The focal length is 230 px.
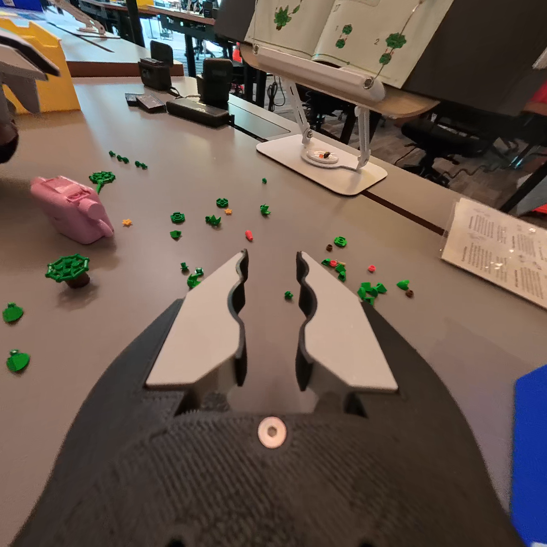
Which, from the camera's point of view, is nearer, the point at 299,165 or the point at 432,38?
the point at 432,38

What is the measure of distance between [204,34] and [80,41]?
72.66 inches

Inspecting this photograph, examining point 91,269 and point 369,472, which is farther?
point 91,269

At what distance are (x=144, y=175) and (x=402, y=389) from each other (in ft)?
1.281

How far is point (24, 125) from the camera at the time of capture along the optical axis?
38.6 cm

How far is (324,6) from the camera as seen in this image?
282 millimetres

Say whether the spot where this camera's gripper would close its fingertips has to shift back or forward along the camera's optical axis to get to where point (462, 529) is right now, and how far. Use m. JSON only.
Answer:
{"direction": "back", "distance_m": 0.115}

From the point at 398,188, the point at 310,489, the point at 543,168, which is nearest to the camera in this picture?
the point at 310,489

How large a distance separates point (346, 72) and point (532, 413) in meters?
0.353

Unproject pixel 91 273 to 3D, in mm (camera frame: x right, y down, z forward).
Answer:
(-166, 0, 210)

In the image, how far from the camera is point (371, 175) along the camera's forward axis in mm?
424

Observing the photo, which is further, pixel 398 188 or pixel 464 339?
pixel 398 188

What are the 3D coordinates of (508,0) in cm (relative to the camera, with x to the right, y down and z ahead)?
(19.8, -23.1, 19.4)

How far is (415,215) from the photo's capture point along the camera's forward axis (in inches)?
14.00

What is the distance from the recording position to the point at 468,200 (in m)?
0.412

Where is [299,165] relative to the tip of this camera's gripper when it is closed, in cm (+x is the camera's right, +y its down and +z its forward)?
(4.7, -18.1, 26.0)

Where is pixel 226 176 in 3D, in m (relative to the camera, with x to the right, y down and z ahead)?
(-0.074, -0.152, 0.362)

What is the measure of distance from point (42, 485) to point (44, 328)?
0.332 ft

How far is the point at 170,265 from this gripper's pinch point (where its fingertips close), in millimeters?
128

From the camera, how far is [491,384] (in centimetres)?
18.7

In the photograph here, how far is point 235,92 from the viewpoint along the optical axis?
264.9cm

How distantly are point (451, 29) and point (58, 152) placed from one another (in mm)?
507

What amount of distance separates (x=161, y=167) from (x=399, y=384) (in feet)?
1.330

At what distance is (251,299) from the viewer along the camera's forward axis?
0.214 m

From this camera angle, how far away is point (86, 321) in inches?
7.11

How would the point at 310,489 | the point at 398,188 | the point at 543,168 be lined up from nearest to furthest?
the point at 310,489 → the point at 398,188 → the point at 543,168

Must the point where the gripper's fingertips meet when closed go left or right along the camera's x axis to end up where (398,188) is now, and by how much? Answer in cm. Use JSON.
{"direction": "right", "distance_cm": 22.5}
